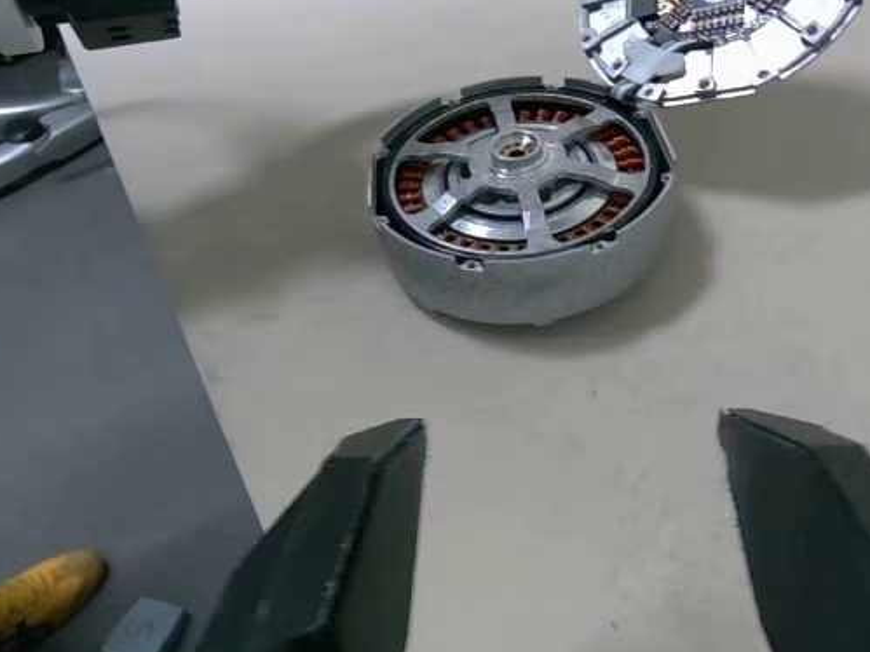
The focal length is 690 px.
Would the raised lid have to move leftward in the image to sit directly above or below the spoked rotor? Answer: yes
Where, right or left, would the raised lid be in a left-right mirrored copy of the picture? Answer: left
